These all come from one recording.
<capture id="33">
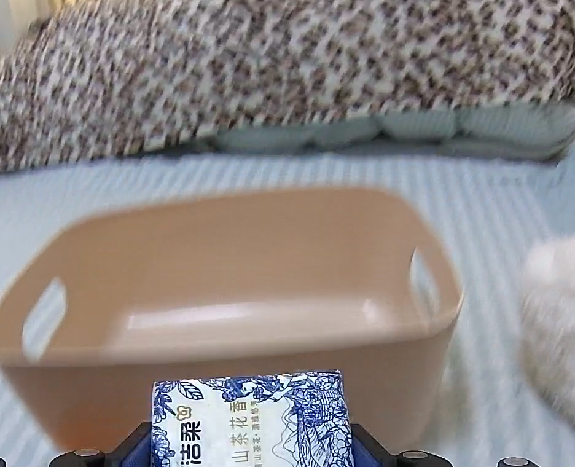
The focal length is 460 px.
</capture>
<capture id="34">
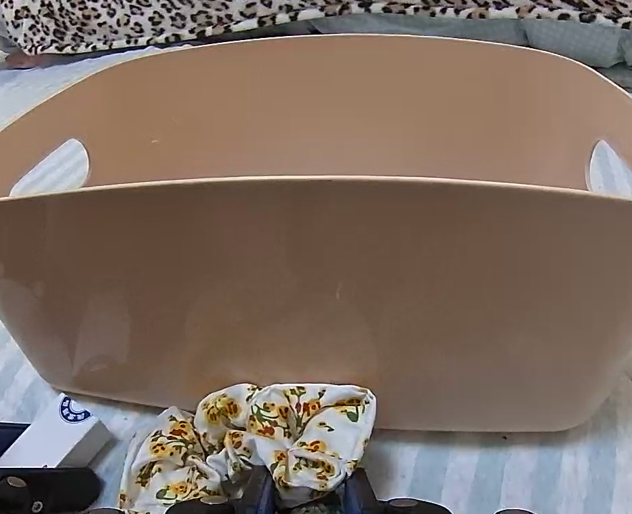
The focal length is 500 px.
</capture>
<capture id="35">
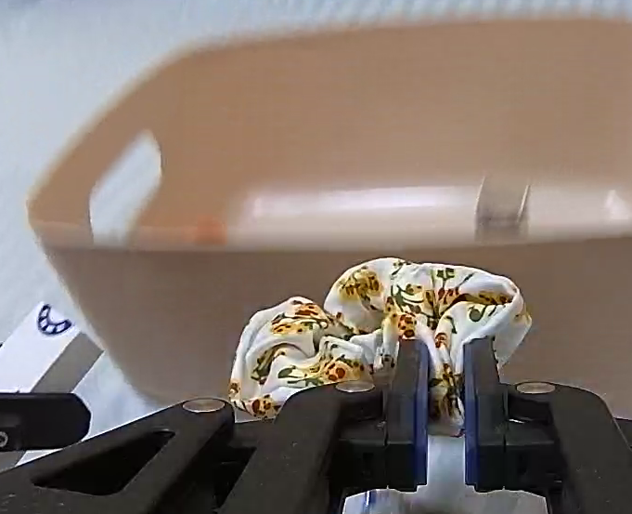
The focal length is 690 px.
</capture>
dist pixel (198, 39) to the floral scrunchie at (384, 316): 24.8 inches
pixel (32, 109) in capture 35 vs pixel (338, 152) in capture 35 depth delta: 8.3 inches
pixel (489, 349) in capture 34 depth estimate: 5.9 inches
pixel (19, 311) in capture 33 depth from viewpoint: 11.4 inches
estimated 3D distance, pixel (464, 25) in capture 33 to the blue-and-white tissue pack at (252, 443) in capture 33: 28.7 inches
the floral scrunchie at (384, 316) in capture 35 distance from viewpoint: 5.4 inches
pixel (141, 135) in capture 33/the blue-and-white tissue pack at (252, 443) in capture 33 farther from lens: pixel (141, 135) in capture 33
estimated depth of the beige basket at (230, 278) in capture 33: 16.3 inches
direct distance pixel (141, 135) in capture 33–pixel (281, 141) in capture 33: 10.0 inches
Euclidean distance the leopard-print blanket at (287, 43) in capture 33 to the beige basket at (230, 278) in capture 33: 17.9 inches
